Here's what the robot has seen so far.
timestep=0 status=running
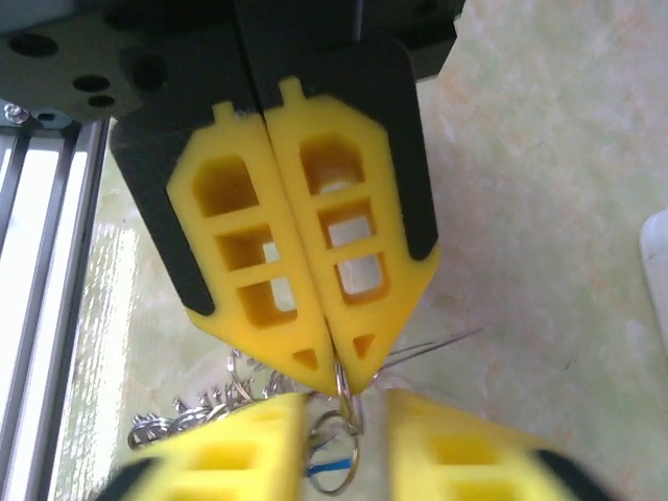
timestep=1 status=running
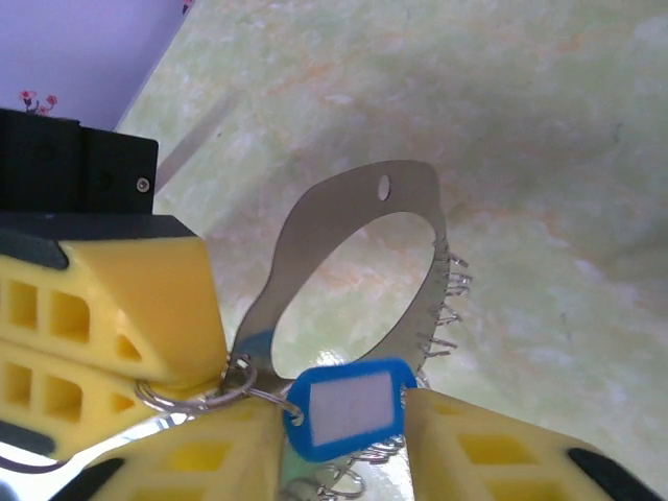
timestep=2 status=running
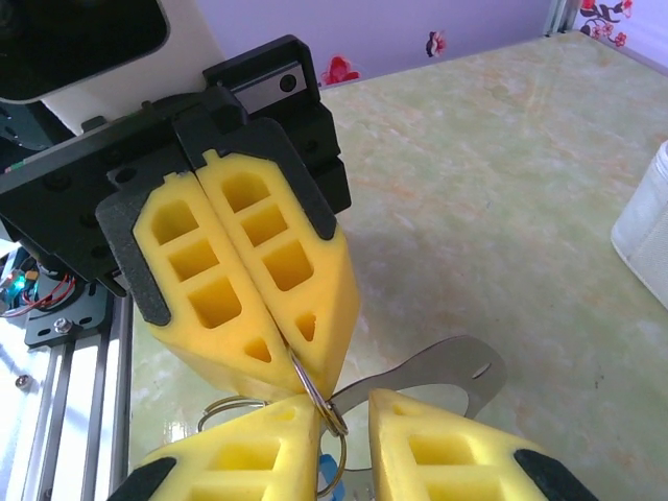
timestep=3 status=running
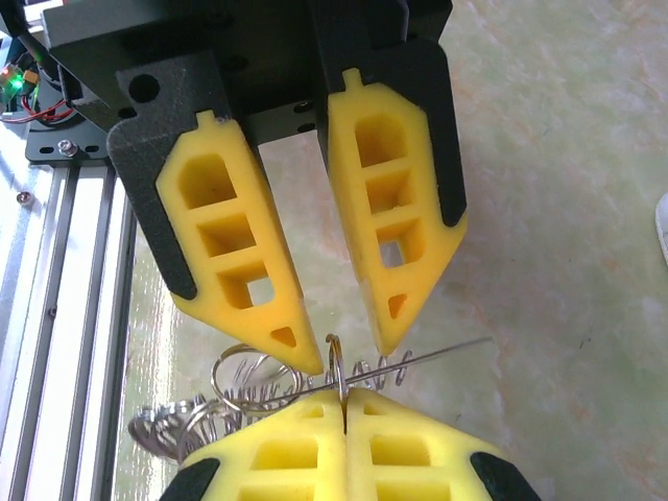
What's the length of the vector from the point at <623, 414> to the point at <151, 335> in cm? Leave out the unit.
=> 33.9
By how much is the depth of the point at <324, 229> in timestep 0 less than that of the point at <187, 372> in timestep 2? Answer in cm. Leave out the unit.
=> 24.2
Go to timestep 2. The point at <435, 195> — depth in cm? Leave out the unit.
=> 42.9
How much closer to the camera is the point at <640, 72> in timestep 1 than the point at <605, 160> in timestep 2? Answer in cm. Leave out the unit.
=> 20.2
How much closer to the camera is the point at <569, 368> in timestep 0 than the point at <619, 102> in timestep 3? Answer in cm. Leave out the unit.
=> 9.6
